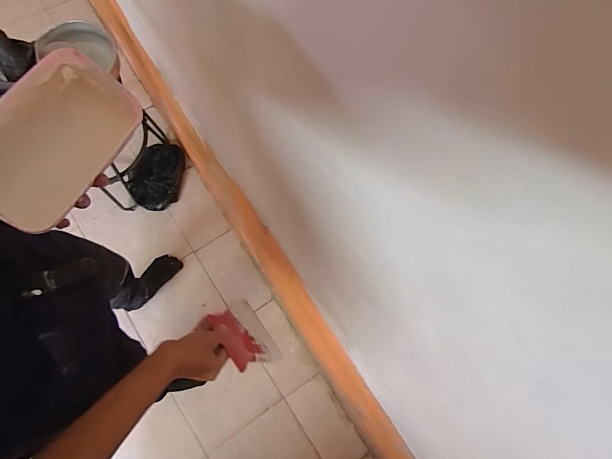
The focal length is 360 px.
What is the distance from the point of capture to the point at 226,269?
4.399ft

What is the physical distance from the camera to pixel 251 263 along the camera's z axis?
4.438 feet

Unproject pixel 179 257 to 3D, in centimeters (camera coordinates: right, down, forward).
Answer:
(-47.4, 10.2, 132.4)

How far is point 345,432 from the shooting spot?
1.248m

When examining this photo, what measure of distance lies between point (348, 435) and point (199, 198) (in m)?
1.005

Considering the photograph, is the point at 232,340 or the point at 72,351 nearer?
the point at 72,351

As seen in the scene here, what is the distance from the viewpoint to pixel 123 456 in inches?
44.31

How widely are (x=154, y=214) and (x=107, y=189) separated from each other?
197mm

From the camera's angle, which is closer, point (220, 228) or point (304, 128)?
point (304, 128)

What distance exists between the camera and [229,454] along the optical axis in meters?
1.200

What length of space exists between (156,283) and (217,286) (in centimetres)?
21.5

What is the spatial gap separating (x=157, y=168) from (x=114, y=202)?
0.202 metres

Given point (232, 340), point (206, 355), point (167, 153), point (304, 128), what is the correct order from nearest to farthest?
point (304, 128), point (206, 355), point (232, 340), point (167, 153)

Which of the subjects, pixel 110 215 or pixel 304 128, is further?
pixel 110 215

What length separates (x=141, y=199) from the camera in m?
1.335

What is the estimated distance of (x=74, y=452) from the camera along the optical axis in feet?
1.277

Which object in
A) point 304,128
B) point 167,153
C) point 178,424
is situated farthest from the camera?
point 167,153

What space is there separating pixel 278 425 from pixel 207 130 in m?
1.010

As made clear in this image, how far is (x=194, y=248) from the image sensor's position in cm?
134.9

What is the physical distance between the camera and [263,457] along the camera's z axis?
1.221 metres

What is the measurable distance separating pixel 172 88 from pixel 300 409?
42.51 inches

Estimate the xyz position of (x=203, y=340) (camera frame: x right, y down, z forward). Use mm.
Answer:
(-147, 157, 509)

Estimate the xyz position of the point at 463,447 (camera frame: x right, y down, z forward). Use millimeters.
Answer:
(491, 681, 1174)
